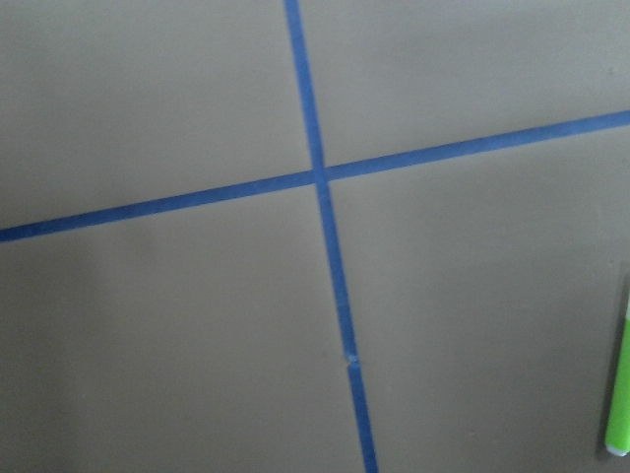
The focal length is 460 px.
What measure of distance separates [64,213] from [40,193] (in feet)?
0.07

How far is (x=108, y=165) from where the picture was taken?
33.0 centimetres

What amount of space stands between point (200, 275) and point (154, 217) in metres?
0.05

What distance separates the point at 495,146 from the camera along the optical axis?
321mm

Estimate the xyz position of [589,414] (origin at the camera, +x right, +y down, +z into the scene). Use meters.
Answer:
(0.200, 0.128, 0.334)

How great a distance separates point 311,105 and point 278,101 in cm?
2.4

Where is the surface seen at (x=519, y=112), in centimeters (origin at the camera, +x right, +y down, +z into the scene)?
(14.2, -8.8, 31.8)

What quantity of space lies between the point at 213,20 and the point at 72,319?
240mm

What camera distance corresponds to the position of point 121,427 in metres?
0.35

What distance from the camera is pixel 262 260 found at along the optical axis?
0.33 metres

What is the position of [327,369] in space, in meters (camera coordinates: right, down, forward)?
(0.009, 0.096, 0.337)

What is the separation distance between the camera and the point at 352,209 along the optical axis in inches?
12.89

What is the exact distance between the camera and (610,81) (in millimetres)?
314

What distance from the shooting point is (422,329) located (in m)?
0.33

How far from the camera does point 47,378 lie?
0.34m

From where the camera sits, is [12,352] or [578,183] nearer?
[578,183]

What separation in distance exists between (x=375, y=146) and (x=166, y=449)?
0.900 feet

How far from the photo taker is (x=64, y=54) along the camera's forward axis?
0.33 m

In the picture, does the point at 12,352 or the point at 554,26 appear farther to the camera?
the point at 12,352

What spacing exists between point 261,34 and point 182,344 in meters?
0.23
